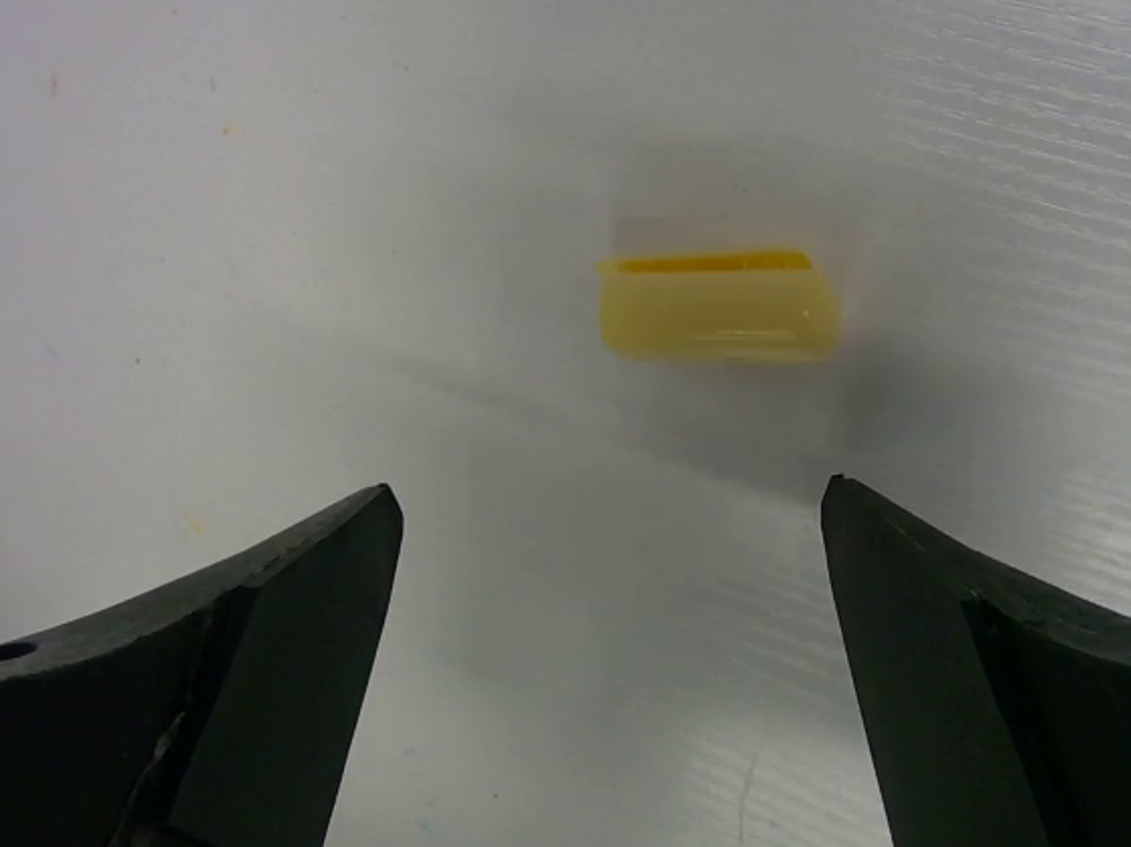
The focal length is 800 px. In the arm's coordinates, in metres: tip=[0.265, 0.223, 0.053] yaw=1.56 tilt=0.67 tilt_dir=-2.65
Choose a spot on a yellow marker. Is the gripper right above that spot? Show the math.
Yellow marker: pixel (757, 308)
Going straight down, the gripper lands at: (653, 455)
Error right in the image ~ 0.023 m
Error up in the image ~ 0.033 m
Image right, in the arm's axes = (cos(yaw), sin(yaw)) = (cos(1.56), sin(1.56)) = (0.011, 1.000)
Image up, in the arm's axes = (-sin(yaw), cos(yaw)) = (-1.000, 0.011)
Move = error right * image right + error up * image up = 0.023 * (0.011, 1.000) + 0.033 * (-1.000, 0.011) = (-0.033, 0.023) m
Target = tip + move = (0.265, 0.223) + (-0.033, 0.023) = (0.232, 0.246) m
Length of the move = sqrt((-0.033)**2 + 0.023**2) = 0.040 m
Lined up (within 0.02 m)? 0.040 >= 0.02, so no
